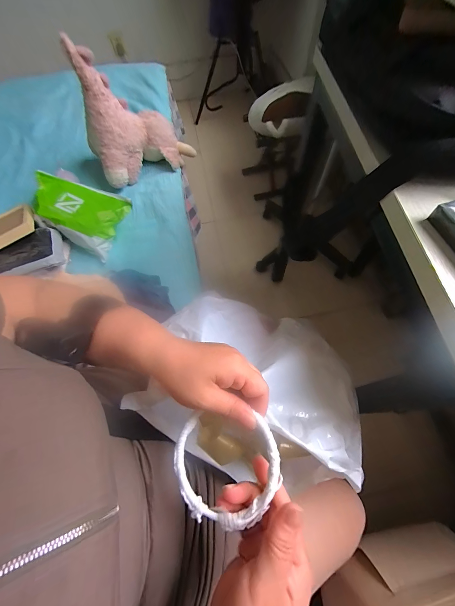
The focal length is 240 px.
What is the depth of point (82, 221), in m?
0.575
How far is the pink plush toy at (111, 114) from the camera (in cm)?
64.1
